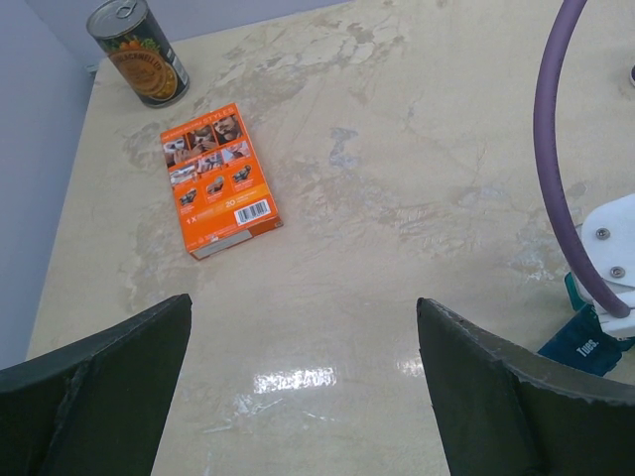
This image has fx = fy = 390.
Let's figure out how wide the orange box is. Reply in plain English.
I'd put it at 0.099 meters.
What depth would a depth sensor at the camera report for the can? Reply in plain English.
It's roughly 0.429 meters from the lens.
